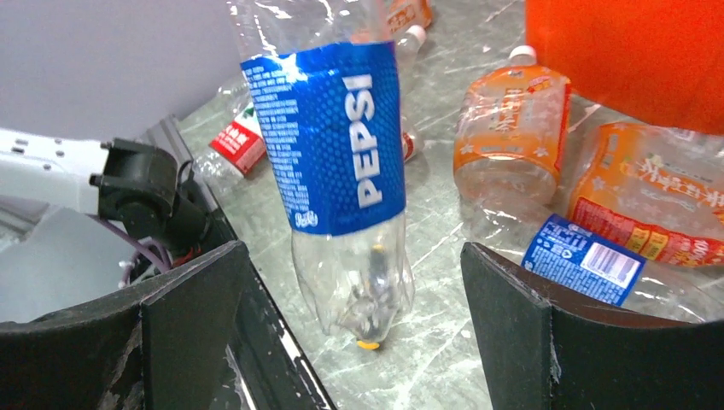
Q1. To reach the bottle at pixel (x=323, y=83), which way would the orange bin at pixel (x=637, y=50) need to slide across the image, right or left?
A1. Left

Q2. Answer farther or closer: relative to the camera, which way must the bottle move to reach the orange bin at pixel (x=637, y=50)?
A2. Farther

